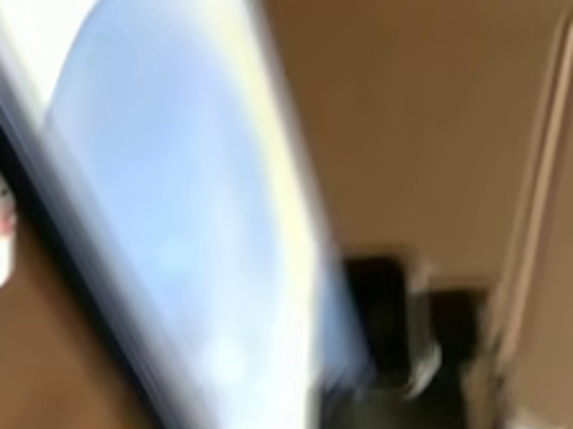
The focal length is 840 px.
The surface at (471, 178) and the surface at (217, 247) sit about seven hundred eighty-four millimetres from each other.
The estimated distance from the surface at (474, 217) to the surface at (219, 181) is seven hundred eighty-nine millimetres.
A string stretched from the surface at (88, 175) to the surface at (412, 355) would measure one hundred seventy-six millimetres.
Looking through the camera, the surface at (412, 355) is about two hundred forty-two millimetres away.
